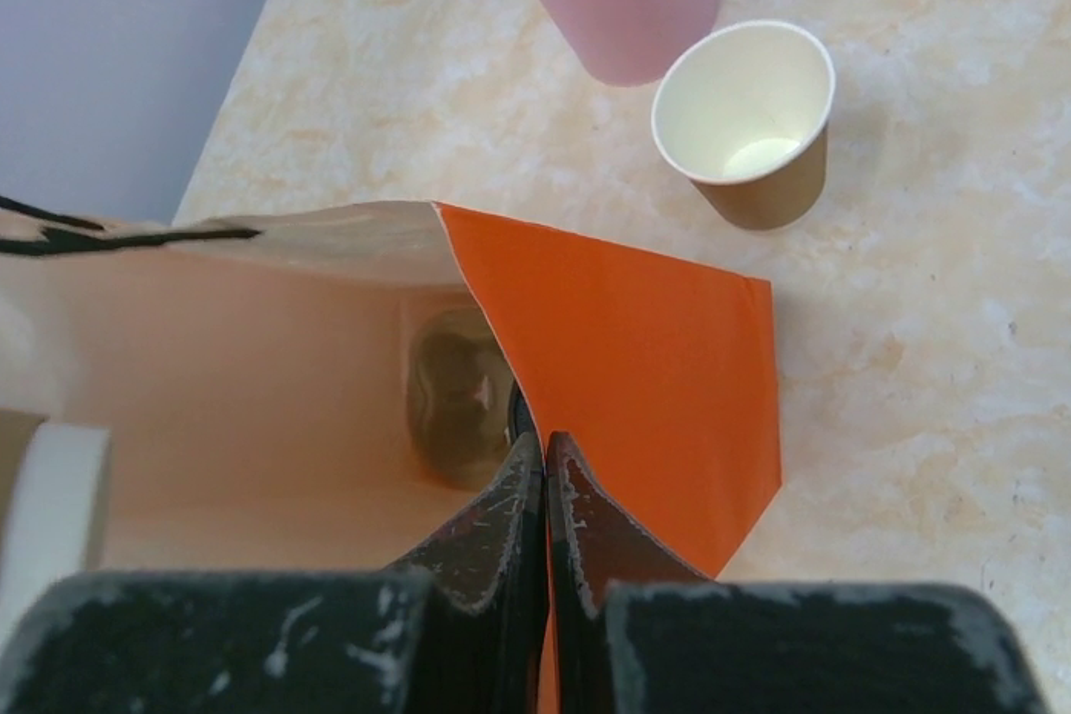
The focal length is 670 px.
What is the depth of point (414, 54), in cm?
57.8
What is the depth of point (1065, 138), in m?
0.336
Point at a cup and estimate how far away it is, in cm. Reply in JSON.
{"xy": [748, 88], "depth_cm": 36.1}
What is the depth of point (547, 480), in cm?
11.7
